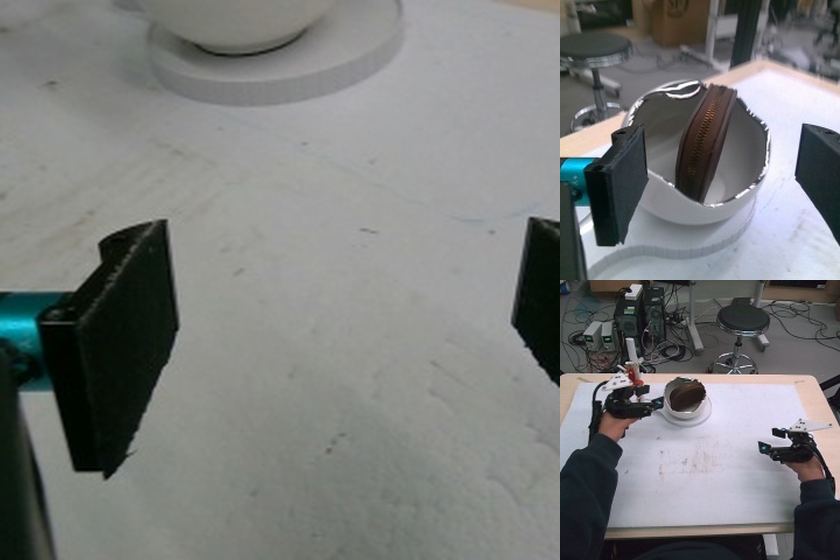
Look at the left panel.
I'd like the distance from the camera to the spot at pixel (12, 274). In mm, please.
220 mm
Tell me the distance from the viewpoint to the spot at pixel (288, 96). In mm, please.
278 mm
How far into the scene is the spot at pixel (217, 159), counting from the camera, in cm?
25.4 cm
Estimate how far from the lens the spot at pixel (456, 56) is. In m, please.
0.290 m
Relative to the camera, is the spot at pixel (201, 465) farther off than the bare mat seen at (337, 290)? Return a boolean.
false
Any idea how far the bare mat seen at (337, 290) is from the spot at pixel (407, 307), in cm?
2.7 cm
